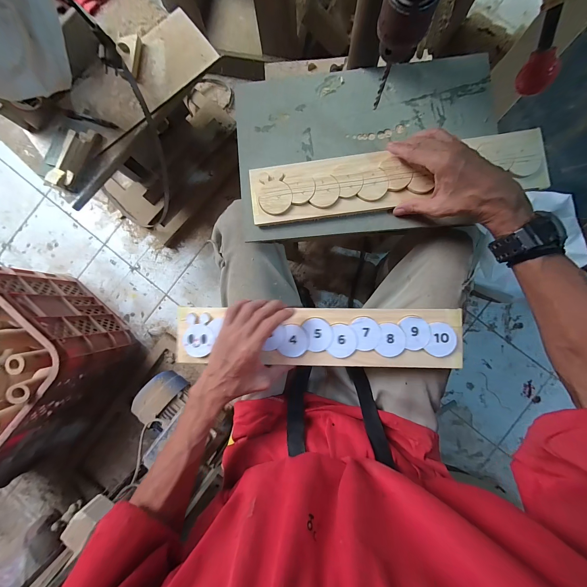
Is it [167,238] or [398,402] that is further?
[167,238]

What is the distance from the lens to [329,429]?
14.91 inches

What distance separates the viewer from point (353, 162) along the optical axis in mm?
354

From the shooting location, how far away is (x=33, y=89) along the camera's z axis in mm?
441

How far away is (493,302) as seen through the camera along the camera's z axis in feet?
2.779

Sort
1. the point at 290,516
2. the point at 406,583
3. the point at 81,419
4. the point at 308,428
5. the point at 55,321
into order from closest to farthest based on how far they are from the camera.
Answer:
the point at 406,583
the point at 290,516
the point at 308,428
the point at 55,321
the point at 81,419

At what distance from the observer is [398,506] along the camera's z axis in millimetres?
251

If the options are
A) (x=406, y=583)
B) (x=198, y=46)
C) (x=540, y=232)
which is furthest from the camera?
(x=198, y=46)

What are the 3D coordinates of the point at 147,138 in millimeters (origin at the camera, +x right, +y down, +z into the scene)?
(-374, -396, 657)

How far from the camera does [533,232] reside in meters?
0.278

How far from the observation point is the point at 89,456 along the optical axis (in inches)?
36.48

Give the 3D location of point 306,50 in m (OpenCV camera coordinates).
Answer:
(0.046, -0.854, 0.905)

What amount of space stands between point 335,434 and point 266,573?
0.206 metres

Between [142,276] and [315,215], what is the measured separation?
0.809 m

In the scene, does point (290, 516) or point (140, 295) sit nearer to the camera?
point (290, 516)

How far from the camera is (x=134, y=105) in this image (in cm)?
56.6

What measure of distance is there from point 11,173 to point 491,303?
5.873 ft

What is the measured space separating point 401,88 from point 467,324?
75.8cm

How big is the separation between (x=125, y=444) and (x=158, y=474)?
2.728 feet

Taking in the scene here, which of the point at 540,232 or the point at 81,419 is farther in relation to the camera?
the point at 81,419

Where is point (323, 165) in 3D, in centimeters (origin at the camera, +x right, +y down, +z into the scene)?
(4.1, -17.8, 35.6)

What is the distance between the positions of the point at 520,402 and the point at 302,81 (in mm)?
1081

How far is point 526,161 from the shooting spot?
1.122 feet
